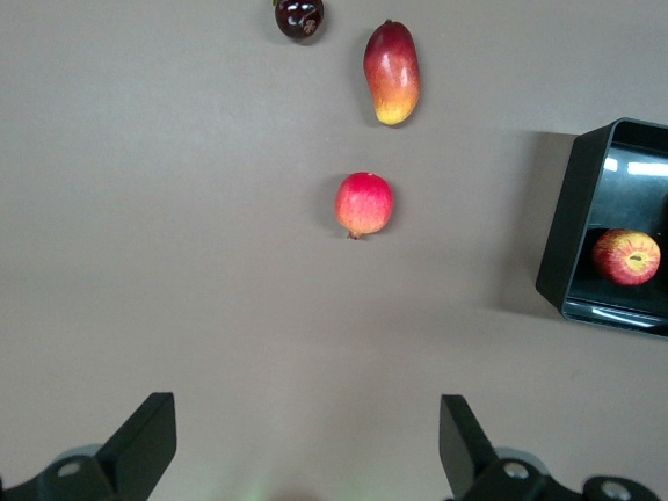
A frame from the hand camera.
1. Work out how far point <8, 354> is from the camera's viewpoint.
67.7 cm
2. Work out how far the box near <570, 225> is from the camera's viewpoint.
56.2 cm
3. Work out how far the apple near <627, 258> is from the camera's viewpoint.
55.8 cm
4. Work out how far point <405, 240> is from the camera's viewpoint.
63.1 cm
5. Work out how far point <218, 160> is from the camera's viewpoint.
61.8 cm
6. Work out how far point <157, 58> is from the camera's viewpoint.
59.7 cm
